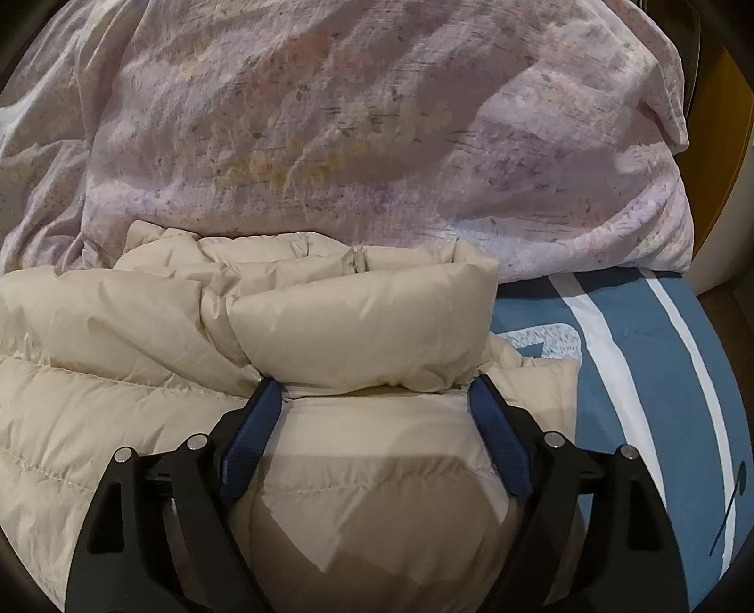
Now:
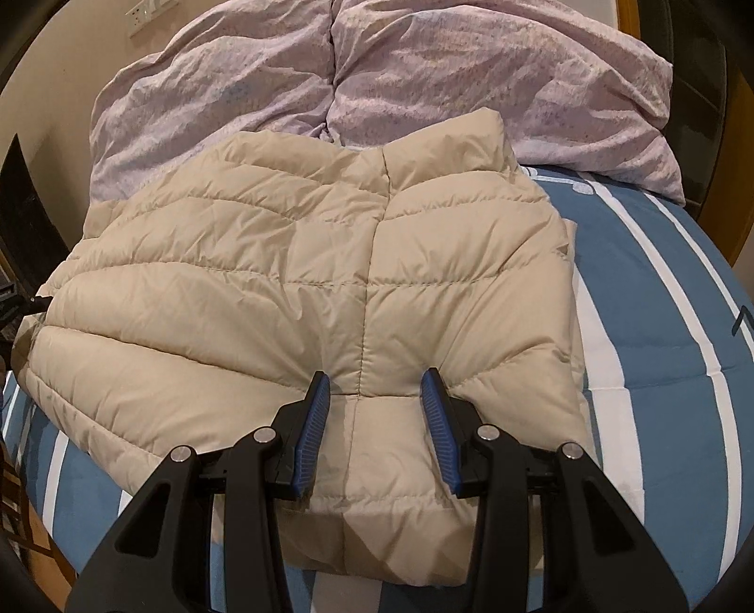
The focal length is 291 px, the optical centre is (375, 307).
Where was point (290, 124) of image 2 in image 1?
[43, 248]
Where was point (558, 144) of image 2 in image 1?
[523, 240]
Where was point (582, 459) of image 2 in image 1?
on the gripper
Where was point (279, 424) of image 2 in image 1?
on the gripper
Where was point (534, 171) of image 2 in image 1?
hidden
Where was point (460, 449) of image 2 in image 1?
on the gripper
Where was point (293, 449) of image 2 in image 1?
on the gripper
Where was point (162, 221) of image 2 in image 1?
out of view
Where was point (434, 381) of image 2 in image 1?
on the gripper
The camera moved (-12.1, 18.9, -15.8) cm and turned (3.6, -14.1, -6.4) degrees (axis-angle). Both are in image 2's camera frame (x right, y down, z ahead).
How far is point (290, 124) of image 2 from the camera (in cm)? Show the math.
In image 1: (43, 248)
Lens distortion: too large to triangulate
Depth ≈ 34.2 cm
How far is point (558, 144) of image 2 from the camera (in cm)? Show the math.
In image 1: (523, 240)
Lens distortion: too large to triangulate
Depth ≈ 27.2 cm
